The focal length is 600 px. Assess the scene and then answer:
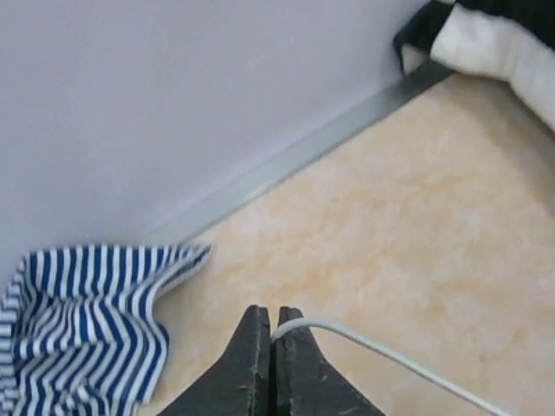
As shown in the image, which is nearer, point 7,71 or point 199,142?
point 7,71

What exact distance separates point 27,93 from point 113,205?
12.2 centimetres

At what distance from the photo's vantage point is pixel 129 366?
39.4cm

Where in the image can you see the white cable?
[447, 387]

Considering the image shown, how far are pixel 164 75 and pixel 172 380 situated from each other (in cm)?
20.6

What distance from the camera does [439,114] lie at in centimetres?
52.2

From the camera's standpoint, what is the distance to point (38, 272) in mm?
427

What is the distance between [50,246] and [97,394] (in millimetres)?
119

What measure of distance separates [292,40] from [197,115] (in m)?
0.091

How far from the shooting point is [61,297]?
429mm

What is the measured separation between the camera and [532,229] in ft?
1.481

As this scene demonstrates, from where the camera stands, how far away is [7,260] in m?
0.421

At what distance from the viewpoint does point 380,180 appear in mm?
487

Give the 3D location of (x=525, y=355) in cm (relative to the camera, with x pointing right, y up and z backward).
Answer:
(16.7, -10.0, -39.7)

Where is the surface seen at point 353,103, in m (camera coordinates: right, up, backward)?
(0.067, 0.093, -0.542)

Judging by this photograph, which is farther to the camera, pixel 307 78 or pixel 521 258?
pixel 307 78

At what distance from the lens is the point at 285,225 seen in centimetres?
47.0

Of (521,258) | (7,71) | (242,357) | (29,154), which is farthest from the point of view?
(521,258)
